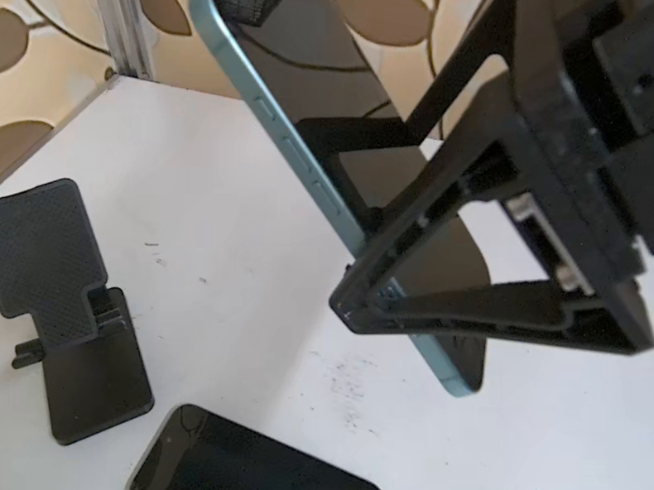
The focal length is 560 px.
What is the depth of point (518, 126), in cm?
10.7
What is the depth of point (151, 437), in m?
0.375
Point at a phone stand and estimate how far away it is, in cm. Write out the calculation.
Pixel: (36, 242)
Edge pixels: (25, 191), (100, 430)
Span in pixels = sqrt((100 - 25)**2 + (430 - 191)**2) = 250 px
True span ~ 15.5 cm
Distance = focal length * true span / span in pixels = 560 * 15.5 / 250 = 34.7 cm
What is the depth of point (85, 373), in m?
0.402
